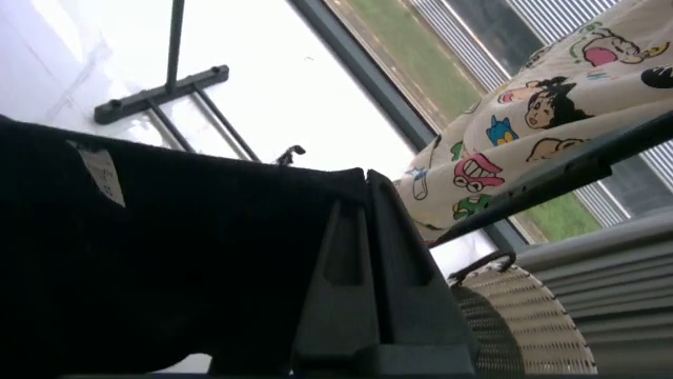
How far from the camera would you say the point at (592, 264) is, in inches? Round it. The point at (592, 264) is at a depth of 44 in.
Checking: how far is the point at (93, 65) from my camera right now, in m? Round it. The camera is separated from the point at (93, 65) by 0.96 m.
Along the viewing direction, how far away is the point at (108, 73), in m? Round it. Seen from the camera, the point at (108, 73) lies at a depth of 0.98 m.
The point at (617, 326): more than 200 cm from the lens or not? No.
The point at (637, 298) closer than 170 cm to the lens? Yes.
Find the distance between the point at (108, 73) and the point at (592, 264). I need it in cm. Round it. In the real scene, the point at (108, 73) and the point at (592, 264) are separated by 162 cm, point to point.
